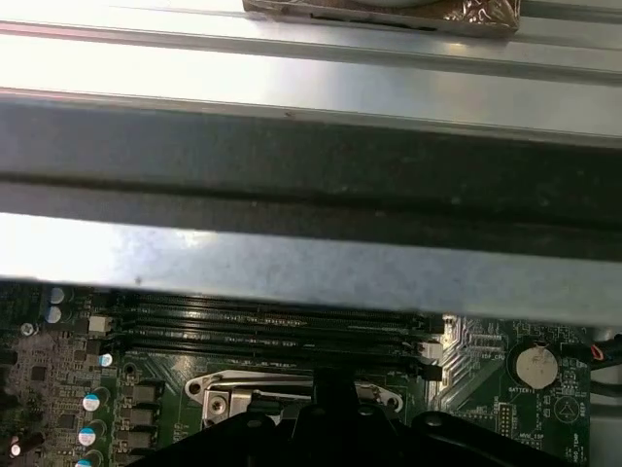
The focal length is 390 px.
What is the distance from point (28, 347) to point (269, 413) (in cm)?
11.9

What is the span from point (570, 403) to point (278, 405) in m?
0.14

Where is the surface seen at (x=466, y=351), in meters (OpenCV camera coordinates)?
(0.076, 0.055, 0.185)

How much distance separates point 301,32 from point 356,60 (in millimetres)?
36

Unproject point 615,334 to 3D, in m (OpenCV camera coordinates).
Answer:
(0.162, 0.051, 0.201)

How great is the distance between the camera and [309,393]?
0.18 metres

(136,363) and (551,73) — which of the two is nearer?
(136,363)

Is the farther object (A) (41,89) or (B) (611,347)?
(A) (41,89)

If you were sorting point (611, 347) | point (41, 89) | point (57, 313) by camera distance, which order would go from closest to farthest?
1. point (57, 313)
2. point (611, 347)
3. point (41, 89)

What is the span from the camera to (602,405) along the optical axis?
19.8cm

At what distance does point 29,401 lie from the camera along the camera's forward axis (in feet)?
0.59

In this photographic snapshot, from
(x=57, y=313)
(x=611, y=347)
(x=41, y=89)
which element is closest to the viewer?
(x=57, y=313)

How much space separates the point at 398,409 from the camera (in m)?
0.18

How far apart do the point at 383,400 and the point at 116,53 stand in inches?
9.34

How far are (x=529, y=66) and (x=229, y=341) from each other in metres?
0.23

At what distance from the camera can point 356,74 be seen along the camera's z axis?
0.728 feet

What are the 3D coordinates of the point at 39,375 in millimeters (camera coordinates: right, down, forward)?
(-127, 65, 180)

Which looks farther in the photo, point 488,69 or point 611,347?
point 488,69

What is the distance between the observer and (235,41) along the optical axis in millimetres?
223

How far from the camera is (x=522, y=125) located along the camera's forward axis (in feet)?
0.72

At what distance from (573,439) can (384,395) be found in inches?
3.70

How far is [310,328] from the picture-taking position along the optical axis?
0.18m

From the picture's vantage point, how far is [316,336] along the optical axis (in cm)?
18.3
